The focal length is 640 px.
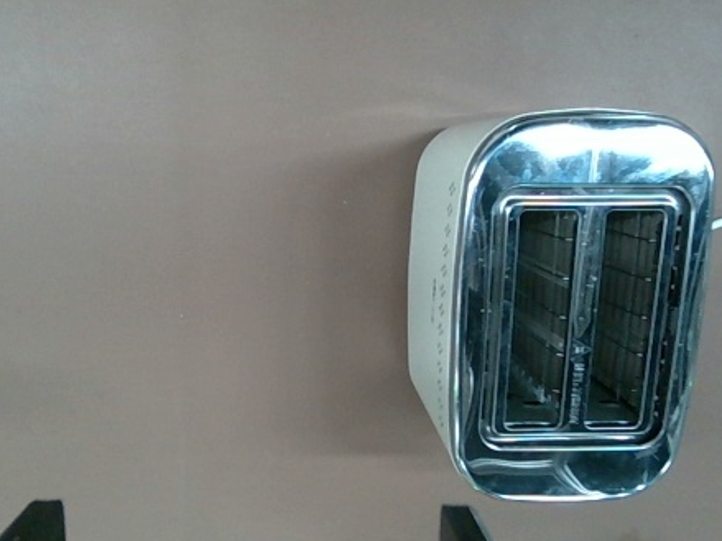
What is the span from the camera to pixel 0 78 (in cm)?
50.0

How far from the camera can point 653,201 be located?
394 millimetres

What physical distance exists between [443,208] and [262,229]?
0.591 feet

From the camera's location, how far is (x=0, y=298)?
53.2cm

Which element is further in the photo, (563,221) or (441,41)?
(441,41)

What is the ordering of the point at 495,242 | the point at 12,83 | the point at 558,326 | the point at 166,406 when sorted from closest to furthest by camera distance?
the point at 495,242 < the point at 558,326 < the point at 12,83 < the point at 166,406

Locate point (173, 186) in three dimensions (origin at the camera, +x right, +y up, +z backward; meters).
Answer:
(-0.160, 0.072, -0.533)

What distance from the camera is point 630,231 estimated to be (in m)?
0.423

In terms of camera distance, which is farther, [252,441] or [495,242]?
[252,441]

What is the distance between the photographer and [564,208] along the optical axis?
0.388 m

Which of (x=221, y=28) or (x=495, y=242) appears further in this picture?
(x=221, y=28)

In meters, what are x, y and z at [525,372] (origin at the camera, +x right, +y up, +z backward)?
(0.114, -0.072, -0.455)

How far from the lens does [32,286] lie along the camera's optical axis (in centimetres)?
53.3

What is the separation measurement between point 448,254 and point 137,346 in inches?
11.89

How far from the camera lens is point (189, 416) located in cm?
57.2

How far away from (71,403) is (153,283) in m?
0.138

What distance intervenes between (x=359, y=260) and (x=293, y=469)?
208 mm

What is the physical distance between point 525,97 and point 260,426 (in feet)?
1.220

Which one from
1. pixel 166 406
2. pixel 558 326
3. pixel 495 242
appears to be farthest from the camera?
pixel 166 406

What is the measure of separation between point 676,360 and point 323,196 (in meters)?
0.292

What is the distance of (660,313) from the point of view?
1.349 feet

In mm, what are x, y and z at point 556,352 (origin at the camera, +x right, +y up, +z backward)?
(124, -53, -419)

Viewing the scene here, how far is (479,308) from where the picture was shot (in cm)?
39.8
